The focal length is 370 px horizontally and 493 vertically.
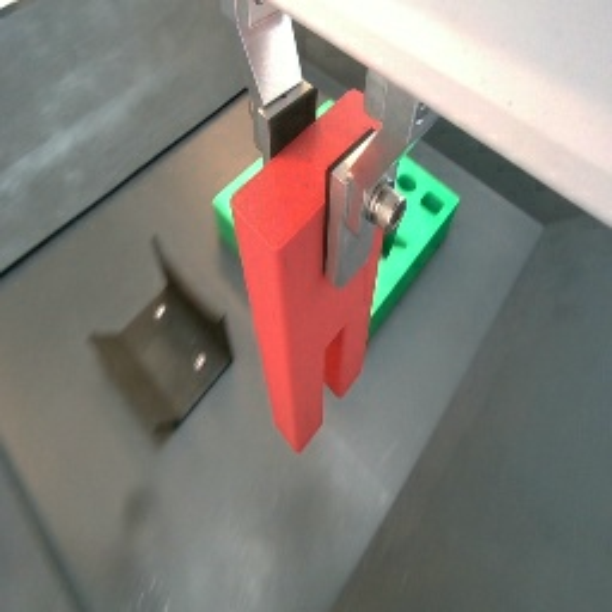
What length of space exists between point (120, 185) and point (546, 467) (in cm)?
58.5

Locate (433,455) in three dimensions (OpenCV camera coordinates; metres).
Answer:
(0.138, 0.115, 0.380)

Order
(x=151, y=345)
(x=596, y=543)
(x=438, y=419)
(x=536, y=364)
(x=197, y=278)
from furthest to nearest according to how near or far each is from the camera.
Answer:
(x=197, y=278), (x=151, y=345), (x=438, y=419), (x=536, y=364), (x=596, y=543)

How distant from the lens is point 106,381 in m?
0.429

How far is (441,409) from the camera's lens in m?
0.418

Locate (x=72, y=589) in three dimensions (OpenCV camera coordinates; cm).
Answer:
(-20.9, 19.7, 34.2)

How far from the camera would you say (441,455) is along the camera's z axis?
0.373 metres

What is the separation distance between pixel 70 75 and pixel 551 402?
0.659m

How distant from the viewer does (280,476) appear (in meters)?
0.386

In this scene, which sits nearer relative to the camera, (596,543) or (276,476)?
(596,543)

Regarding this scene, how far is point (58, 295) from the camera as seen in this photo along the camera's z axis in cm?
47.8

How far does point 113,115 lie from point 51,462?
1.221ft

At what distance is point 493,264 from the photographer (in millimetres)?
506

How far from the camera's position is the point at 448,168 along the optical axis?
58.4 cm

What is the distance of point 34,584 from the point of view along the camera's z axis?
323 millimetres

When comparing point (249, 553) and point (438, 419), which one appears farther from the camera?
point (438, 419)

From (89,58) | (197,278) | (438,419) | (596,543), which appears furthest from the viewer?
(89,58)

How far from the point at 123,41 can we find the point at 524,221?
2.059ft

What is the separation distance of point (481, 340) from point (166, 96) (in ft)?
1.753

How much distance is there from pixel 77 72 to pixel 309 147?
54.5 cm

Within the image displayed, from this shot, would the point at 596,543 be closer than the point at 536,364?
Yes

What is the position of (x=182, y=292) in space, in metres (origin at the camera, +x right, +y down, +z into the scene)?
(-0.135, -0.012, 0.435)

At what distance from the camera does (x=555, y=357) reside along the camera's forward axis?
0.366 m
